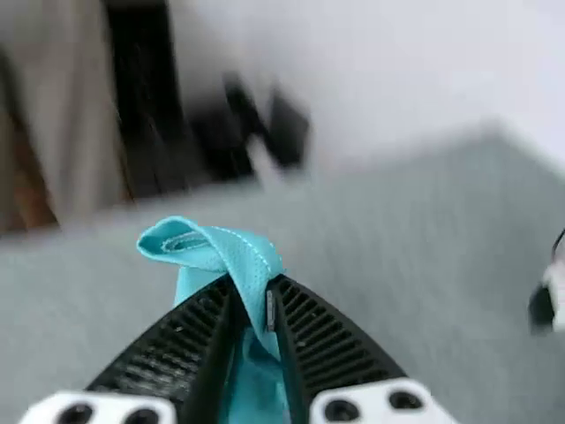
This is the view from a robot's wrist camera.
### Which of these is closer to the viewer: pixel (386, 197) or pixel (175, 337)?
pixel (175, 337)

### Which of these is closer to the viewer: pixel (252, 218) or pixel (467, 311)?
pixel (467, 311)

### Which of these is closer to the viewer: pixel (295, 184) or pixel (403, 283)?
pixel (403, 283)

### Pixel (520, 289) — depth, in cm? Number only.
44.1

### How far is pixel (403, 283) from pixel (295, 184), in cm? Number only.
20.5

